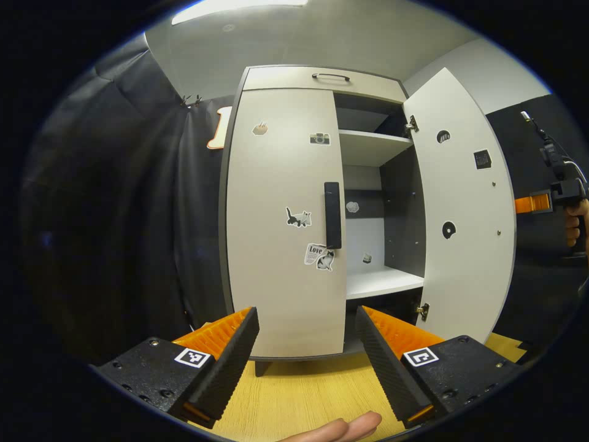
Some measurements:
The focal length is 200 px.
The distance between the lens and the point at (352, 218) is 728 mm.
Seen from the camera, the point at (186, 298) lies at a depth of 821 mm.
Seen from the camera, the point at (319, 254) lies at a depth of 409 mm.
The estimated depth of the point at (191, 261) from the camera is 832 mm.
